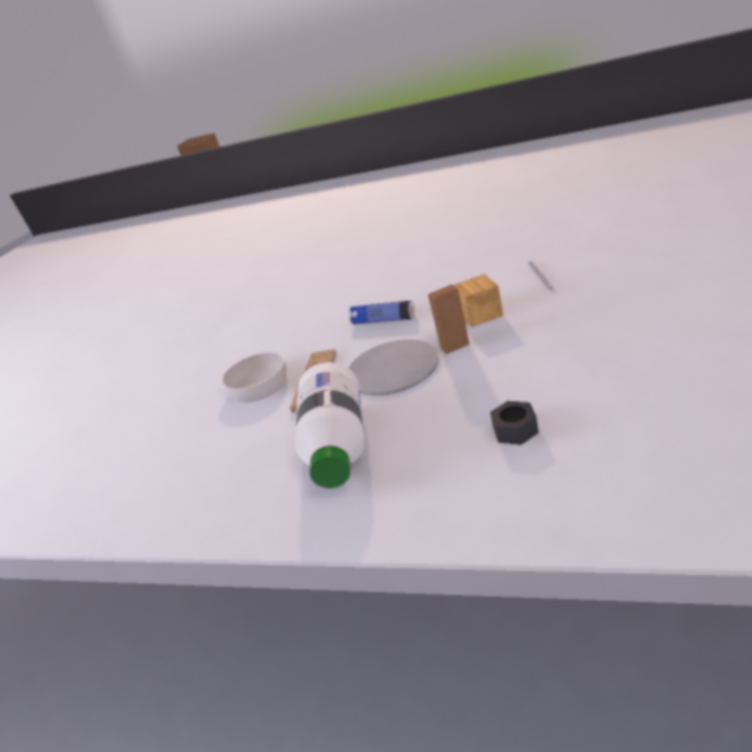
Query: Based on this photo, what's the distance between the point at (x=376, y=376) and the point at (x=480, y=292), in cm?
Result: 13.3
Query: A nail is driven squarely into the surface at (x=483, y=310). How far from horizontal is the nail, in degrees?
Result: 0
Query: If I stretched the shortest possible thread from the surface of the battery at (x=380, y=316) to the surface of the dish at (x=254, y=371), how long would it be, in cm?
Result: 9.1
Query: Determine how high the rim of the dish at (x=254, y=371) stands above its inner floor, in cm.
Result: 1.7
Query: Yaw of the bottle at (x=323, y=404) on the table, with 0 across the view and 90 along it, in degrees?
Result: 86
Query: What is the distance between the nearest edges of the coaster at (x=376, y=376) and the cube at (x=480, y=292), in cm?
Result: 4.8
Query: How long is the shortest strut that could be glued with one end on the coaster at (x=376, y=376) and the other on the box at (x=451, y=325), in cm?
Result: 0.5
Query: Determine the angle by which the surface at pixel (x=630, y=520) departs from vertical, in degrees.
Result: 90
